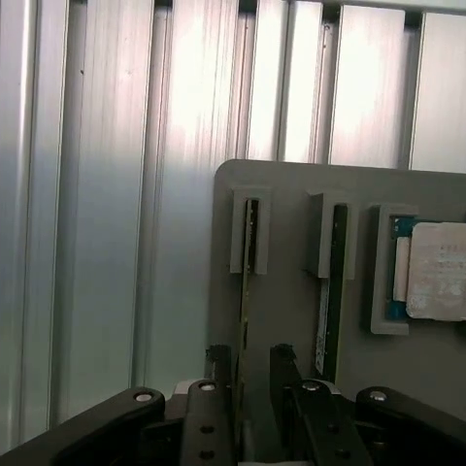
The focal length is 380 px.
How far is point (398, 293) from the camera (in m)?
0.168
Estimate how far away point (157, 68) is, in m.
0.184
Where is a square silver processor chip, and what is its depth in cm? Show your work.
Pixel: (454, 259)
Endpoints: (452, 321), (457, 223)
Size in the image = sqrt((457 - 452)^2 + (321 - 223)^2) = 98 px
Real size: about 4.3 cm
Distance from the camera = focal length * real size / size in the image = 380 * 4.3 / 98 = 16.7 cm
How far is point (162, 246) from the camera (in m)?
0.184
